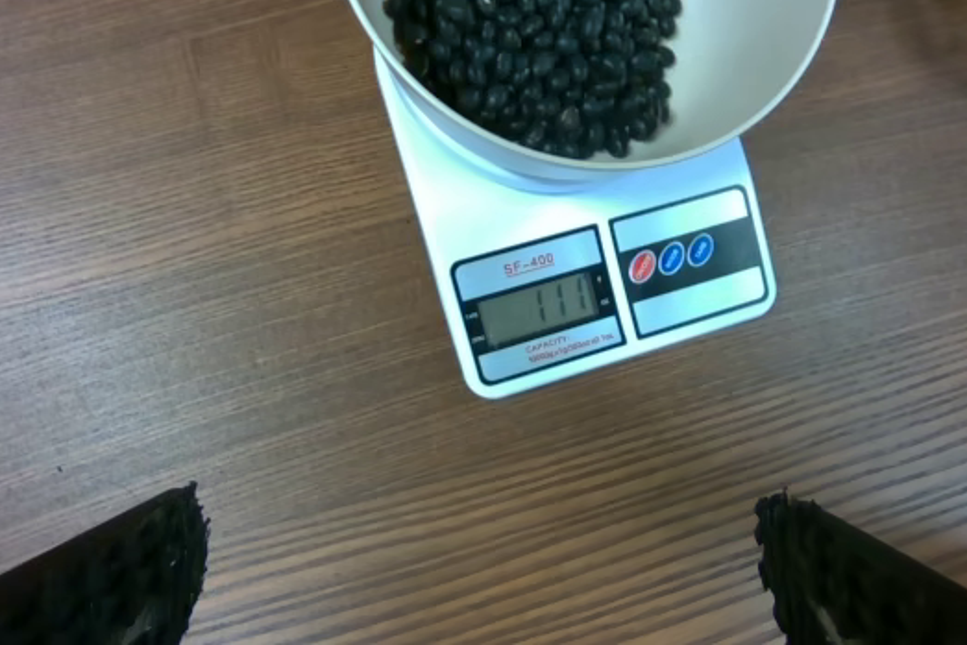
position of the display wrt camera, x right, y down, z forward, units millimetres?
(24, -4, 263)
